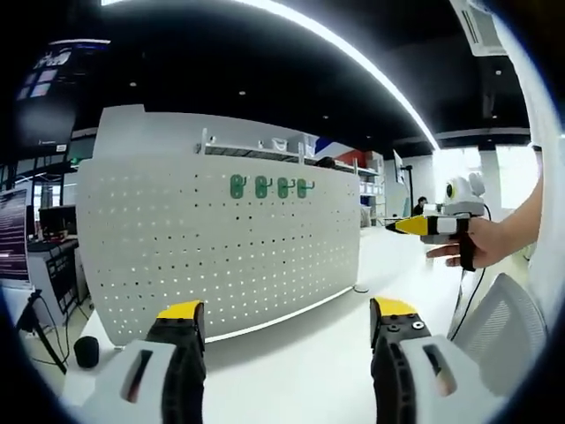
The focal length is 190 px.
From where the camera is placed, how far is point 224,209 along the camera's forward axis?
32.6 centimetres

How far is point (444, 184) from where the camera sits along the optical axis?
153.18 inches

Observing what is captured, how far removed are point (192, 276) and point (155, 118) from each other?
2.980 m

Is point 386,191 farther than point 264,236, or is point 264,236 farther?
point 386,191

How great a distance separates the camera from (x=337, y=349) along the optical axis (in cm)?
28.6

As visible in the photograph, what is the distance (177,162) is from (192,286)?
220 millimetres

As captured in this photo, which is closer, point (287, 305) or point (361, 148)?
point (287, 305)

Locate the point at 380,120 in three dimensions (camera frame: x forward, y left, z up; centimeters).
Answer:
(317.5, -198.4, 198.6)

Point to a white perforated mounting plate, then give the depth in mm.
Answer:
(222, 248), 325 mm

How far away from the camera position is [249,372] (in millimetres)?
232

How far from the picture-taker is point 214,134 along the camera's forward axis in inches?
103.58

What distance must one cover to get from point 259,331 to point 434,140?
5.367 meters

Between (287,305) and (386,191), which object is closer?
(287,305)

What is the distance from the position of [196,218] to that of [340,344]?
36.8 cm

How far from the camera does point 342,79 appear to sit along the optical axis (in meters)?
2.061

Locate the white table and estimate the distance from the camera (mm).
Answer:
[300, 353], 284 mm

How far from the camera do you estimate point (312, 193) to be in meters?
0.442

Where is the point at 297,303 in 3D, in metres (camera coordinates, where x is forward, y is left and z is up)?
(0.434, -0.030, -0.221)

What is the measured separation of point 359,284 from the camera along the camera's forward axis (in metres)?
0.581
